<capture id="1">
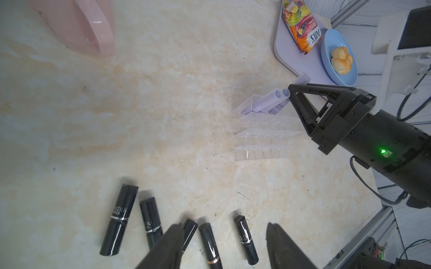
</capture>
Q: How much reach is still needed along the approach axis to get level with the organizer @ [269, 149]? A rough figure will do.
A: roughly 23cm
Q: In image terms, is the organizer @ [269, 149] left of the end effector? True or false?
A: false
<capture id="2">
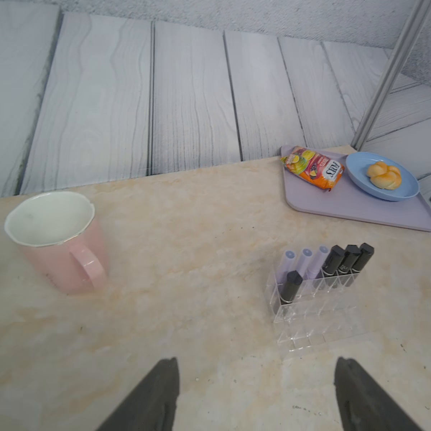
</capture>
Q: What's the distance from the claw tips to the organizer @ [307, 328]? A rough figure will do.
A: roughly 28cm
